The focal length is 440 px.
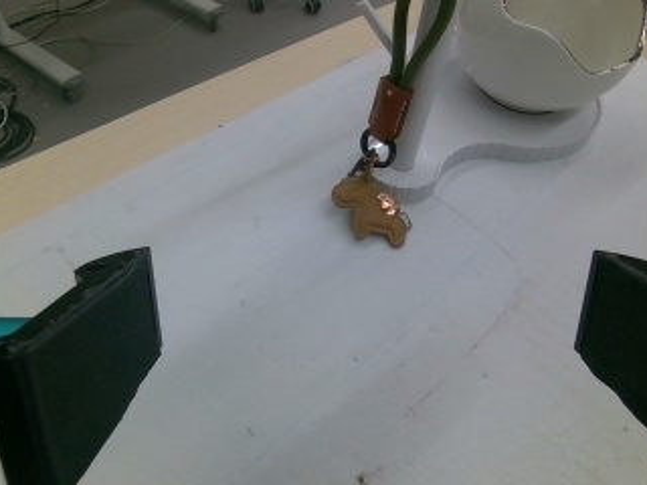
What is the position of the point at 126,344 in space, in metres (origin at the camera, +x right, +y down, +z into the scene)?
(-0.033, 0.017, 0.072)

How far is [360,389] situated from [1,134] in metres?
1.40

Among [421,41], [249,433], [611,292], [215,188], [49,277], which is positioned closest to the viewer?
[611,292]

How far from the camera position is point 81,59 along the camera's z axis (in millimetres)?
1447

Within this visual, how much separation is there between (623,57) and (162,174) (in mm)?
345

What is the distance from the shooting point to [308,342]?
24.2cm

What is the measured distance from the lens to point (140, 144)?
0.35m

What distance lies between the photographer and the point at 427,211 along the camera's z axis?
0.30 metres

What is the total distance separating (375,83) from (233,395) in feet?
0.94

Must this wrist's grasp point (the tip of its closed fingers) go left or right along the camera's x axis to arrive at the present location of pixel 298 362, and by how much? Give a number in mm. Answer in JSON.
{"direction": "left", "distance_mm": 23}

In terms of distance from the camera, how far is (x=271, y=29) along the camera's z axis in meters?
1.63

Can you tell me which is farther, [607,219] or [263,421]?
[607,219]

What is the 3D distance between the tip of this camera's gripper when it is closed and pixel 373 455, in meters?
0.14

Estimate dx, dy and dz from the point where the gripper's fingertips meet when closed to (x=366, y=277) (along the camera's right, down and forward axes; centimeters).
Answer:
(1.7, 1.4, 15.6)

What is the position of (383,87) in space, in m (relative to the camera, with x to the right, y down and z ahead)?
(0.034, -0.088, 0.250)

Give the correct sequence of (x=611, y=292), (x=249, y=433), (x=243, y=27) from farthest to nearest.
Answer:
(x=243, y=27) → (x=249, y=433) → (x=611, y=292)

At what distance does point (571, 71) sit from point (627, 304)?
0.27 meters

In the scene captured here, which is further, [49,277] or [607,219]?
[607,219]

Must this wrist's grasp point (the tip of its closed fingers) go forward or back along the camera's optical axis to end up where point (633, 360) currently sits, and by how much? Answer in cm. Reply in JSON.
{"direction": "back", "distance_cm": 3.6}

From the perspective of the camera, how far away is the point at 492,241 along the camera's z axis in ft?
0.96

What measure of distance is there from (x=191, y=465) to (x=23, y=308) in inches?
5.20

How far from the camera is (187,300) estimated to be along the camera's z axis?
253mm

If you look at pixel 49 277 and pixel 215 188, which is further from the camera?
pixel 215 188

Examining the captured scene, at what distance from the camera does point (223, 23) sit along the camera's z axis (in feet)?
5.35

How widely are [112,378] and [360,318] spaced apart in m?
0.19

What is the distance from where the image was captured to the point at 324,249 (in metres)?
0.28

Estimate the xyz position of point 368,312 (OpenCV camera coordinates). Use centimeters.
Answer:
(2.6, 4.0, 25.5)
